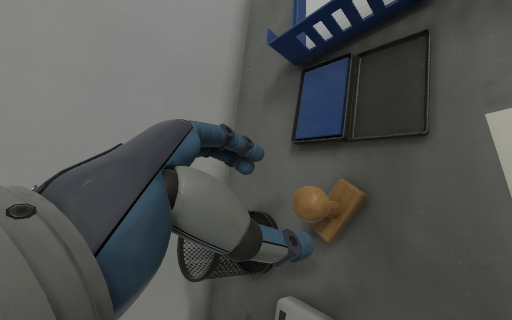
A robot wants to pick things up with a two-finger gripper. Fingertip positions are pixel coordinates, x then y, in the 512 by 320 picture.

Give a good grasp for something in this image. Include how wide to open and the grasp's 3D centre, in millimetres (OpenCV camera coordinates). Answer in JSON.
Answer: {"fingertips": [[315, 235], [326, 179]], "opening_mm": 52, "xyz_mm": [60, 43, 203]}

